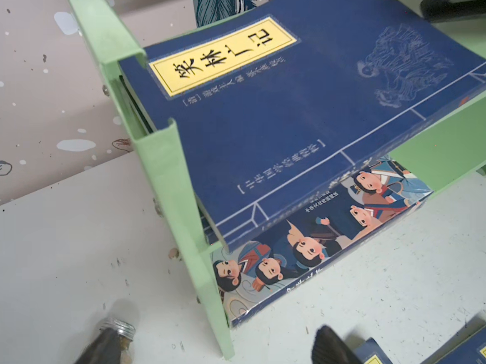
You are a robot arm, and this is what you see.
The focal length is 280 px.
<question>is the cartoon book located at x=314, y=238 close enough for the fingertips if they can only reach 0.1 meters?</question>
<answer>No.</answer>
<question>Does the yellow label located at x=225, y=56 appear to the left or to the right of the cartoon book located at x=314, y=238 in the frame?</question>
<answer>Left.</answer>
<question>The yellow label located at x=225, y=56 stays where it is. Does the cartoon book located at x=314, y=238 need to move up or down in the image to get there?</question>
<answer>Up.</answer>
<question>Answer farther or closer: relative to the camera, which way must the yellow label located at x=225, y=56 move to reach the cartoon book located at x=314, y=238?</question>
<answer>Farther.</answer>
